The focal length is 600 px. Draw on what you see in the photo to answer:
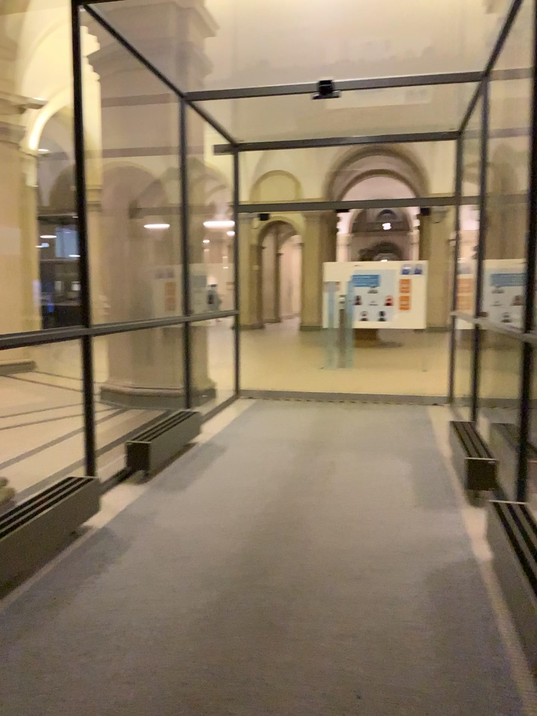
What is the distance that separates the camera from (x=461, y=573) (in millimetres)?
2896

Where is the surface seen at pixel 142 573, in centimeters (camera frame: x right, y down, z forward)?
(-61, 109, 292)

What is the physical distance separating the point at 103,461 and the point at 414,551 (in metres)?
2.54

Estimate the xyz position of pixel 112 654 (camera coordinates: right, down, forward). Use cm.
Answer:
(-59, 116, 228)

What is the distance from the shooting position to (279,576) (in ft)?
9.47

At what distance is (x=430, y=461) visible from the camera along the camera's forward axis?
468 cm

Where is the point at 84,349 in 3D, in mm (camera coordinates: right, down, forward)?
(-1174, -3, 3818)

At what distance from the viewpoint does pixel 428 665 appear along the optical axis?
2205mm

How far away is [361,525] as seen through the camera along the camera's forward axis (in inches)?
138

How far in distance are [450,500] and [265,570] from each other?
1.50 meters

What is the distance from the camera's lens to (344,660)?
223cm

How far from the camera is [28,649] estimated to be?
230 centimetres

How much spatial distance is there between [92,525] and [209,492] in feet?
2.89

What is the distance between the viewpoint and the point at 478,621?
2.49m

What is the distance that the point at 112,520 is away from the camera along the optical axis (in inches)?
141

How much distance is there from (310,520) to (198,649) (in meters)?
1.40
